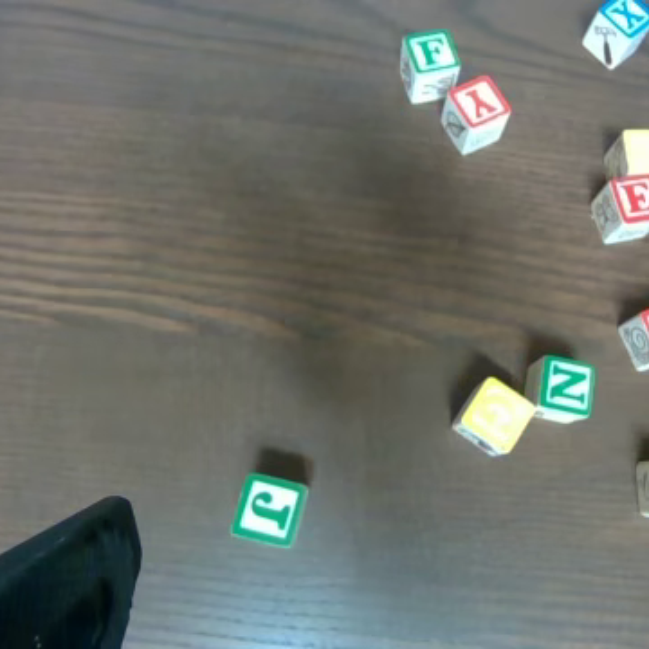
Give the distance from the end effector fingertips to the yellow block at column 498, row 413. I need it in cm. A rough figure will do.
22 centimeters in a straight line.

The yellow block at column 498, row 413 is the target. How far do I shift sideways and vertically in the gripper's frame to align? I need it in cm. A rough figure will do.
It's 5 centimeters to the right and 10 centimeters down.

